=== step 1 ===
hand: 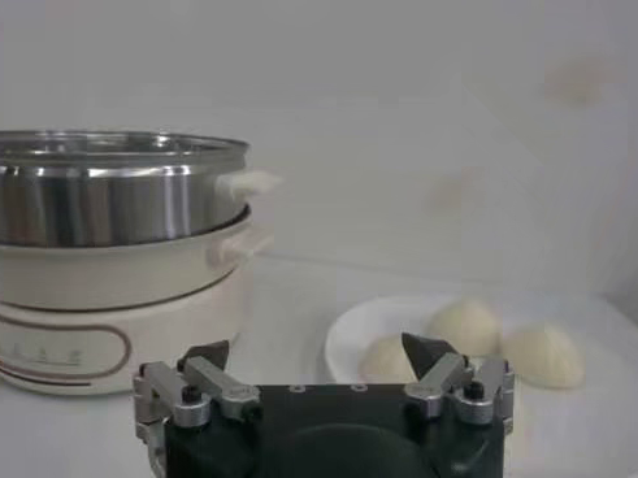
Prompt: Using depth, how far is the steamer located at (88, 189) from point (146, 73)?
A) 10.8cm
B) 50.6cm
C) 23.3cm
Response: B

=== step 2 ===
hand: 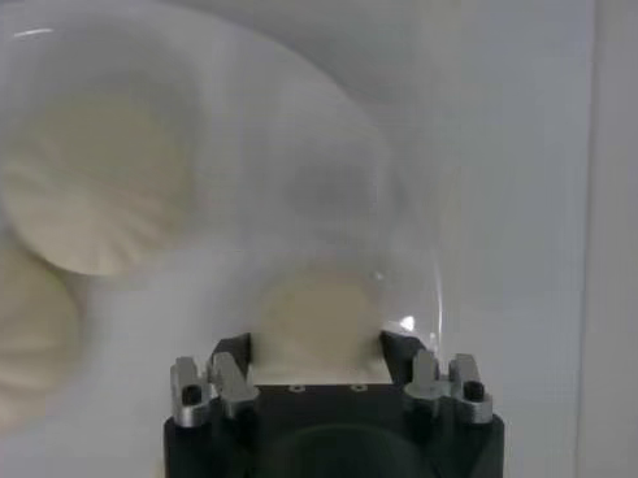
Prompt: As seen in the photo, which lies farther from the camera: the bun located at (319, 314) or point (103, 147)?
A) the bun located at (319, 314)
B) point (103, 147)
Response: A

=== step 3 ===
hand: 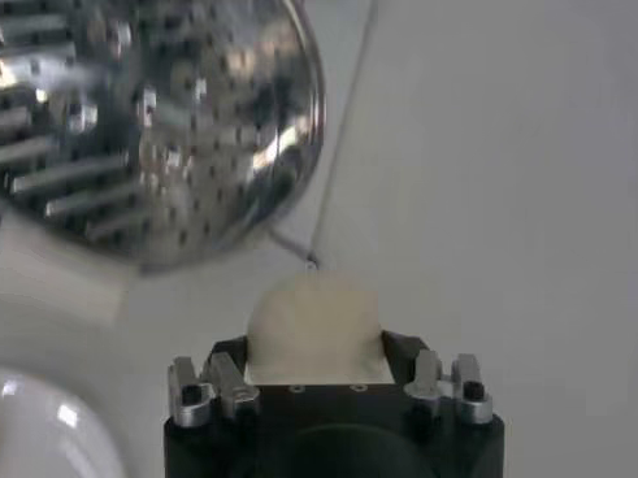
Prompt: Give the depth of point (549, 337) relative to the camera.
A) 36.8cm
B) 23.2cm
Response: A

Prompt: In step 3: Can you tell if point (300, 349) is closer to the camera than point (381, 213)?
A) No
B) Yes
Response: B

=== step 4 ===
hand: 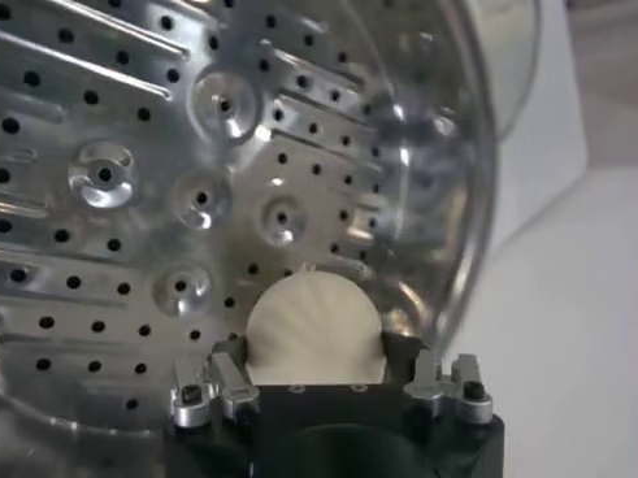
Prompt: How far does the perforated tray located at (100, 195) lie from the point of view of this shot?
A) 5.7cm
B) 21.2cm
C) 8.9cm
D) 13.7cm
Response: B

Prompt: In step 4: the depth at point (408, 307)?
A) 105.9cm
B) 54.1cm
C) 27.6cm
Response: C

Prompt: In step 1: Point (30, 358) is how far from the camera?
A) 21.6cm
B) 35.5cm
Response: B

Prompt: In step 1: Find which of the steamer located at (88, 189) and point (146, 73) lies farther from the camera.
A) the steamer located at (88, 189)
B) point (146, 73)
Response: B

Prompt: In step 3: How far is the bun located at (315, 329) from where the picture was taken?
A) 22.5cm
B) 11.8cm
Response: A

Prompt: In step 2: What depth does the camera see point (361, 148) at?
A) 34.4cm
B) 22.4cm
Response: B

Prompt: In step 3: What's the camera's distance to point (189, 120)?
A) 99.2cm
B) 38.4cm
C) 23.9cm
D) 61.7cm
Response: B

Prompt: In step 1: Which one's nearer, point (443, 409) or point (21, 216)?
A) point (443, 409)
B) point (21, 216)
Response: A

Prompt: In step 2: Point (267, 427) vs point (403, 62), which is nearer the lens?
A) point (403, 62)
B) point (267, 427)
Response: B

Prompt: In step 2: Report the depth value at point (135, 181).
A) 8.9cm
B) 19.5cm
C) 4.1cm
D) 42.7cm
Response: B

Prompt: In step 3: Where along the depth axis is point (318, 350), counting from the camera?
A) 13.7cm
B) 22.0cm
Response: B

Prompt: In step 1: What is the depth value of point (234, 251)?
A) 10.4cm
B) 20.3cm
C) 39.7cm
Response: C

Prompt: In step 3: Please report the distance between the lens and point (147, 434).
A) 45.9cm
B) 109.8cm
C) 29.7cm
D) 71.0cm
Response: A

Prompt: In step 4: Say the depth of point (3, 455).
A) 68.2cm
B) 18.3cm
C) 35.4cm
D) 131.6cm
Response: B

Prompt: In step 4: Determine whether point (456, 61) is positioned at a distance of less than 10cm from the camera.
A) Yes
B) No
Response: B

